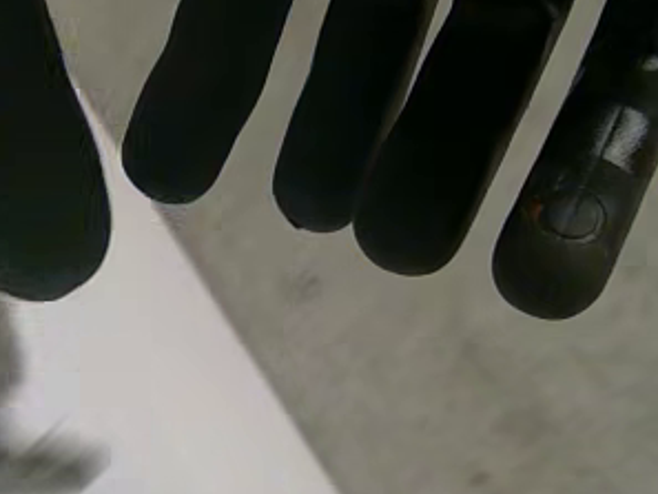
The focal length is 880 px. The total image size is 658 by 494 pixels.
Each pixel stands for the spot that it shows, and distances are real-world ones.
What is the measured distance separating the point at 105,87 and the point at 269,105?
15.9cm

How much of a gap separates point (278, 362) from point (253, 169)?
0.160 m

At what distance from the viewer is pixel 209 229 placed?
2.428ft

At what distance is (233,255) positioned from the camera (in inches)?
28.83

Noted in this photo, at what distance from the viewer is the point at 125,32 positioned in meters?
0.762

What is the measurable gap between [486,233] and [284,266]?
0.542 ft

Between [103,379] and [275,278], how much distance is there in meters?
0.198

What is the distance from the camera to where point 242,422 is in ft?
2.155

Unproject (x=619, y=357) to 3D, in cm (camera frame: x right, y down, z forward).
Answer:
(20.6, 7.9, 62.7)

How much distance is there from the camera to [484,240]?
662 millimetres

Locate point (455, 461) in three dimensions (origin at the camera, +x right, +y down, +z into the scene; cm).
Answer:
(9.7, 16.6, 67.3)

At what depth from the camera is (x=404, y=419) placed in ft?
2.247

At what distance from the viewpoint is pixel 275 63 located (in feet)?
2.346

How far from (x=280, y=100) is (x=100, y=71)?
17.6 centimetres

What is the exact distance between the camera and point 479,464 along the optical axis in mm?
665

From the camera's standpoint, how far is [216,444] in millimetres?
618

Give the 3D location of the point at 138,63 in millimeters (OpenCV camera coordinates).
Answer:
(-166, -159, 760)
